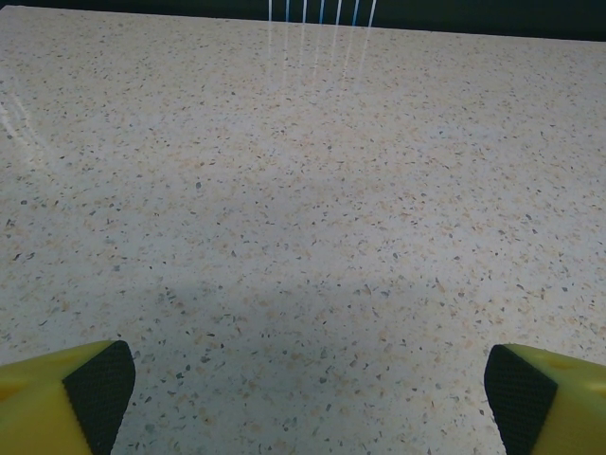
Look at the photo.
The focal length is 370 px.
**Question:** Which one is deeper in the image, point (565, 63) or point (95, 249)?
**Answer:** point (565, 63)

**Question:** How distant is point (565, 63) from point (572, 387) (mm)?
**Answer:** 435

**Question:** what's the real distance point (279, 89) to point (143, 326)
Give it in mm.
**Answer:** 218

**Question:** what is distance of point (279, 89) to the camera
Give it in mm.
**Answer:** 308

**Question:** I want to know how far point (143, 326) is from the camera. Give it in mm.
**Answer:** 172

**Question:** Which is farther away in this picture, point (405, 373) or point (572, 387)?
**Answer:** point (405, 373)

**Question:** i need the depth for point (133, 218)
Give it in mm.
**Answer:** 212

